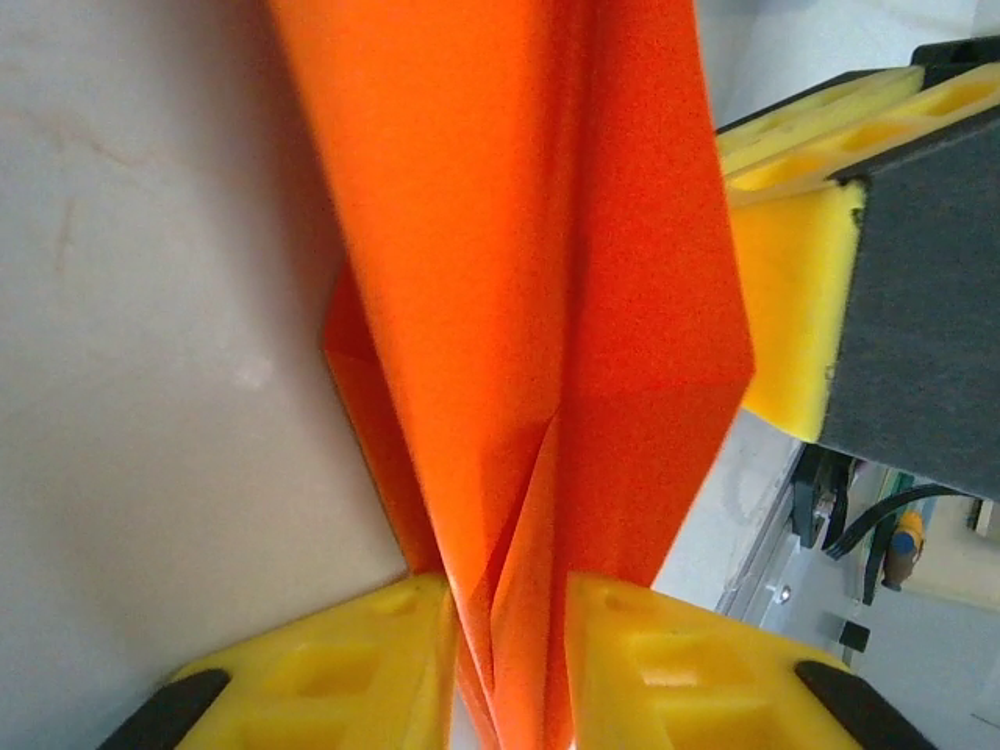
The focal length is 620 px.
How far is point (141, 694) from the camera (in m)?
0.06
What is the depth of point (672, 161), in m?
0.07
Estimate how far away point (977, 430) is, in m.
0.08
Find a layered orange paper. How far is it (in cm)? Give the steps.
Position in the image: (536, 342)
Opposite edges: (337, 386), (743, 323)
Span in the image = sqrt((743 - 337)**2 + (386 - 323)**2) = 411 px
Real span ~ 5.1 cm
Distance from the camera = focal length * real span / span in the image = 620 * 5.1 / 411 = 7.7 cm
